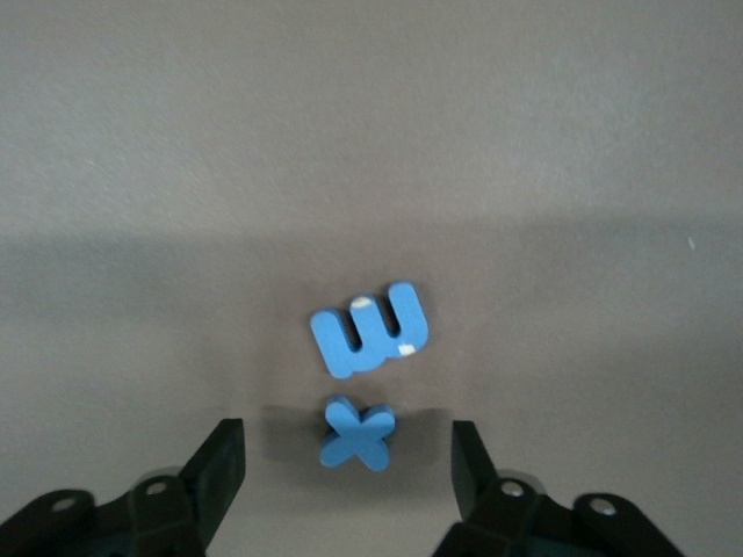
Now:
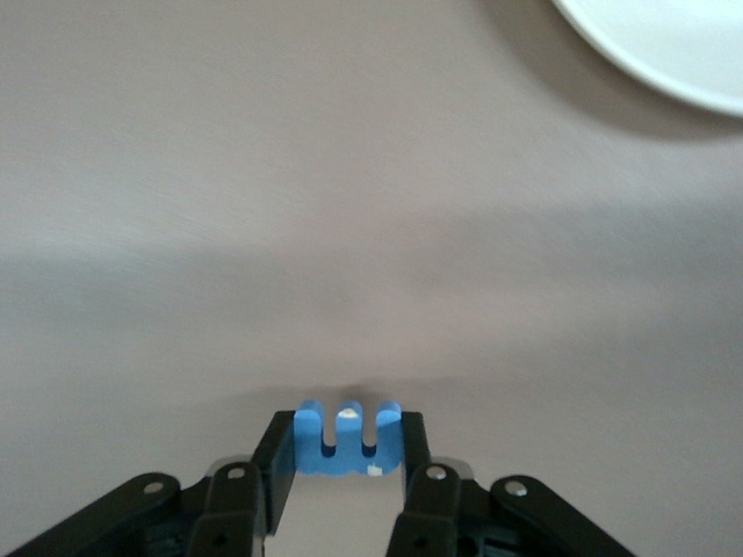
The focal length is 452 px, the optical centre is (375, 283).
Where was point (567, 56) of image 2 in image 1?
out of view
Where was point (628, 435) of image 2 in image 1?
[504, 157]
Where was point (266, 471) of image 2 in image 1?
on the gripper
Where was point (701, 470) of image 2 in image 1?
[591, 209]
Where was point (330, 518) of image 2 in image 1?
[133, 249]
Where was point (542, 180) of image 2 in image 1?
out of view
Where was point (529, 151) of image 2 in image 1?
out of view
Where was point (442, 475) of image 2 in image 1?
on the gripper
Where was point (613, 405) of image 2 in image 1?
[486, 115]
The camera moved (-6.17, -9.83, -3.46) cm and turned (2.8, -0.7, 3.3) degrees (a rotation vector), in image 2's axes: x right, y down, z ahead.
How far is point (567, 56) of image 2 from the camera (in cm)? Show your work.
Match in image 1: out of view, so can't triangulate
Depth by eye ≈ 16.6 cm
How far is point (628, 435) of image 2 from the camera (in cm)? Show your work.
Match in image 1: (504, 157)
Lens distortion: small
With the camera's turn undone = (504, 157) rotated by (-2.8, 0.7, -3.3) degrees = (502, 173)
Parallax in y = 173 - 435 = -262 px
Pixels from centre = 173 - 283 = -110 px
Depth = (focal length * move down - pixels from centre * move ahead) / parallax = (452 * (-9.83) - (-110) * (-3.46)) / (-262) = (-4443.16 - 380.6) / (-262) = -4823.76 / (-262) = 18.4 cm
